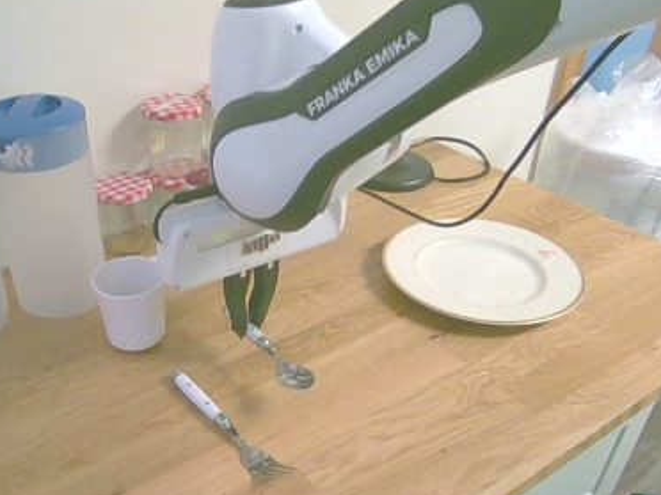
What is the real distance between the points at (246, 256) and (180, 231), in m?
0.085
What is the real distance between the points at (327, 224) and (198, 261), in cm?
14.9
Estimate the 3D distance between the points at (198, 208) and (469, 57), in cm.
30.7
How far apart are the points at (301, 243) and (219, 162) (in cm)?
23.3
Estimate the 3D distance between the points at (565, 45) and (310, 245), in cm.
36.5
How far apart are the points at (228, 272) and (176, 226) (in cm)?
8.2
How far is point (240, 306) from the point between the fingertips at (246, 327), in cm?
4.9
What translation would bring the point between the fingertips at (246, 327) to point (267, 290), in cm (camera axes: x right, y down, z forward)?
2.2, -4.0, -3.6
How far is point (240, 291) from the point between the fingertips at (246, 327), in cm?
6.7
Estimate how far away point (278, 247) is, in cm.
68.8
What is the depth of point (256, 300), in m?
0.735
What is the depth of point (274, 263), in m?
0.710
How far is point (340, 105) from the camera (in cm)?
41.7
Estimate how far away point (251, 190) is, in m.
0.472
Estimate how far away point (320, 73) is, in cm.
41.9
